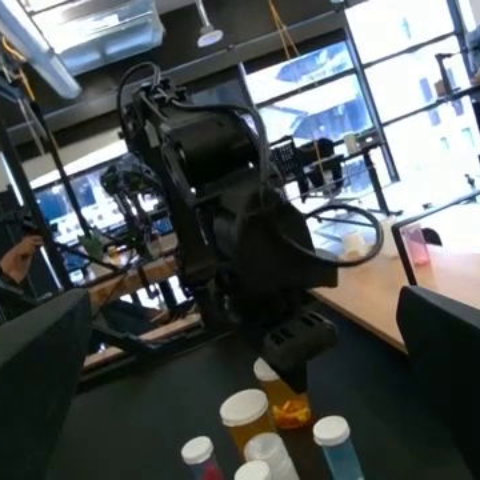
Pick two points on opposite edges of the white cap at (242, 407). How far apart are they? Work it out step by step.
True span ≈ 4.4 cm
Endpoints: (220, 415), (267, 400)
Apparent span = sqrt((267 - 220)^2 + (415 - 400)^2) = 49 px
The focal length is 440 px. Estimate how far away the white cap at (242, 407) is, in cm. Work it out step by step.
Distance from the camera = focal length * true span / apparent span = 440 * 4.4 / 49 = 39.5 cm
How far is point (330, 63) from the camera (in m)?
3.847
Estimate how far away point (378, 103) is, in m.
3.829
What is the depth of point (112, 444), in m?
0.542
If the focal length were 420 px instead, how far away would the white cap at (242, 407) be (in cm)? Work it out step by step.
Distance from the camera = focal length * true span / apparent span = 420 * 4.4 / 49 = 37.7 cm
